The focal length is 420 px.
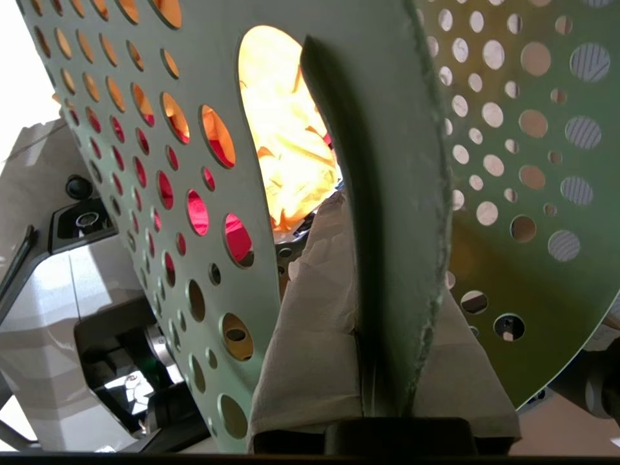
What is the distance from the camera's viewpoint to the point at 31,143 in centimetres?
56.5

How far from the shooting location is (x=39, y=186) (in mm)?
597

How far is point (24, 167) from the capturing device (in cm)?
57.7

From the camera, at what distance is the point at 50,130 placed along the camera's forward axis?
0.564 m

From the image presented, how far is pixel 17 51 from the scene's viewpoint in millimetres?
505
